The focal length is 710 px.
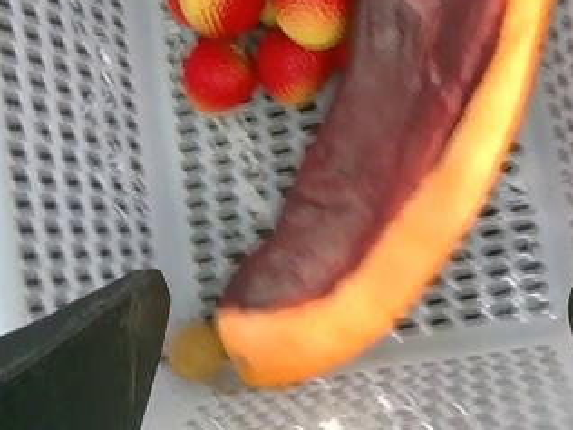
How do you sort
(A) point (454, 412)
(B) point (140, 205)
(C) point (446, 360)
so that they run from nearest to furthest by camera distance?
(A) point (454, 412) → (C) point (446, 360) → (B) point (140, 205)

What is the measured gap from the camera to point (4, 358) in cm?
9.9

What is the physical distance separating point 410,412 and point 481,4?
0.16m

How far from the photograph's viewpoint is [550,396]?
0.861 ft

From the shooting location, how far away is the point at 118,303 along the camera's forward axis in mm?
128

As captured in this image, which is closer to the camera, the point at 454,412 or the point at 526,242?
the point at 454,412

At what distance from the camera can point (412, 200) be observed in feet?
0.98

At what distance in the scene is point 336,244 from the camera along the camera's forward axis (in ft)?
1.02

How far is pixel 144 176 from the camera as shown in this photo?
0.36m

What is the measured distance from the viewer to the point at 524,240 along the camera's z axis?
327 millimetres

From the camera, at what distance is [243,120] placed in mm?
365

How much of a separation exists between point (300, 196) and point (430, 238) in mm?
61

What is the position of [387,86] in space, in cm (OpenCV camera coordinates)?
(4.2, -5.4, 29.1)

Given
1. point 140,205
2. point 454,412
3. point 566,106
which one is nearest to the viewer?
point 454,412

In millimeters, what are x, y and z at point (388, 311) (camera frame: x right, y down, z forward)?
(45, 42, 308)

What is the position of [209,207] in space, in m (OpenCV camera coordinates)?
(-0.038, -0.004, 0.365)

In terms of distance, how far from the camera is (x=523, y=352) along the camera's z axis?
312 millimetres

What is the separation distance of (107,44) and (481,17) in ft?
0.60

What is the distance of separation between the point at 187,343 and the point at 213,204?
0.07 meters

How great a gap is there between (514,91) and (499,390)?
121 mm

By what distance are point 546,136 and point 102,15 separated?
222mm

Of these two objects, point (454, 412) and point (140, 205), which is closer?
point (454, 412)

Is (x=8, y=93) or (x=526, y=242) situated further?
(x=526, y=242)
